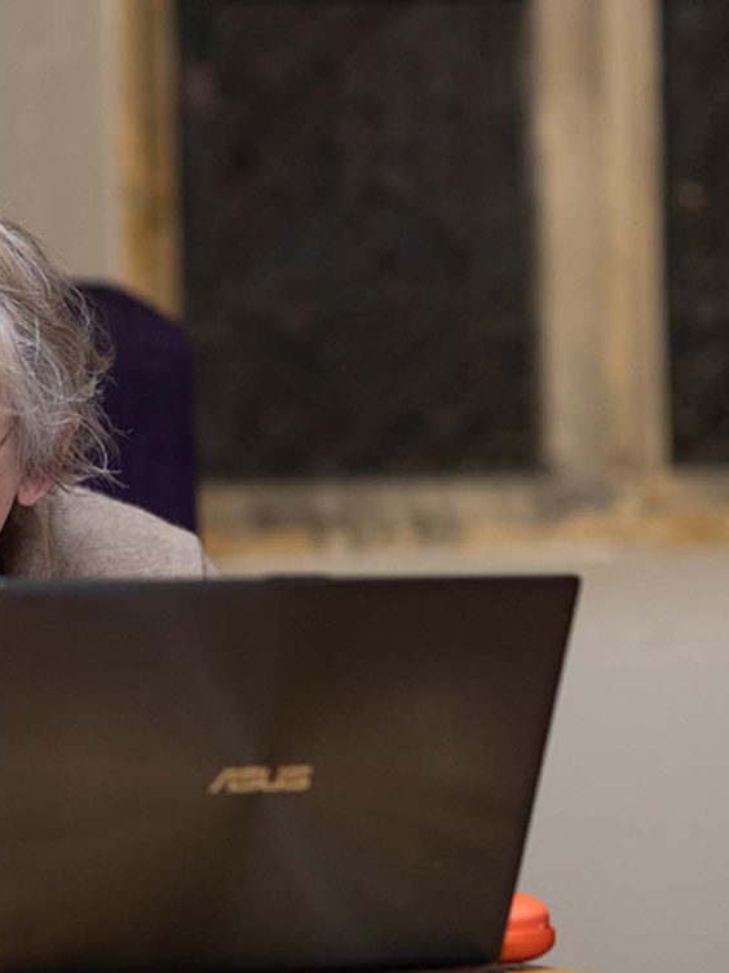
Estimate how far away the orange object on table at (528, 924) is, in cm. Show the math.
Endpoints: (521, 892), (521, 965)
Physical span ≈ 3.9 cm
Span in pixels = 965 - 892 = 73 px
Focal length ≈ 4680 px
Depth = focal length * physical span / span in pixels = 4680 * 3.9 / 73 = 250.0 cm
